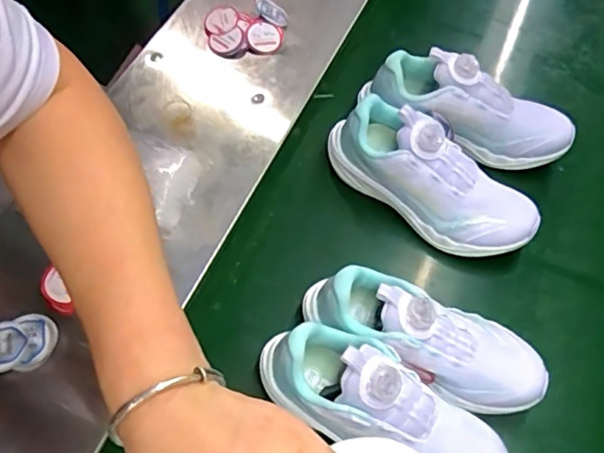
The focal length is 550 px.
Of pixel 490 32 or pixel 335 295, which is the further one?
pixel 490 32

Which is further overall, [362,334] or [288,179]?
[288,179]

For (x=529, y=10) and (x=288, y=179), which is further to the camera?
(x=529, y=10)

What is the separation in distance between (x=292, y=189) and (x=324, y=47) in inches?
8.82

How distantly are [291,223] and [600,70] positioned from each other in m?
0.52

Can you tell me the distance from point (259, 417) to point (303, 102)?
0.53 meters

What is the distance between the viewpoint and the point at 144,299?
0.30 m

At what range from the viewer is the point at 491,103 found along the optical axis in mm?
654

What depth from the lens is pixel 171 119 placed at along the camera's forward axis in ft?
2.37

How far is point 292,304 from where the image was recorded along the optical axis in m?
0.61

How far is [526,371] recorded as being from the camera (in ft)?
1.75

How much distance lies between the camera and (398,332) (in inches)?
19.75

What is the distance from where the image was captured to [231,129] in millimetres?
711

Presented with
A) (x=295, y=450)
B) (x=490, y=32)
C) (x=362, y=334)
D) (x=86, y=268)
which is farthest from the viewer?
(x=490, y=32)

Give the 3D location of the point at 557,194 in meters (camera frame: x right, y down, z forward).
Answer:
(0.323, -0.040, 0.700)

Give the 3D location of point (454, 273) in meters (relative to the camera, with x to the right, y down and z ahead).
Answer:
(0.177, 0.055, 0.642)

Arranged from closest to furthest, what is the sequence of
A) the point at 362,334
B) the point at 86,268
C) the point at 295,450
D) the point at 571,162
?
the point at 295,450
the point at 86,268
the point at 362,334
the point at 571,162

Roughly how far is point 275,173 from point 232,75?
0.489 ft

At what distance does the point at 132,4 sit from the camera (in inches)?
78.24

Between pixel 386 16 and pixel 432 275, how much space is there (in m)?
0.45

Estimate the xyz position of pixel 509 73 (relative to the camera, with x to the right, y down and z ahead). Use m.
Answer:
(0.309, -0.228, 0.827)

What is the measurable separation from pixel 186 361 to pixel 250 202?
418 millimetres

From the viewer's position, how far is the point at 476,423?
1.675ft
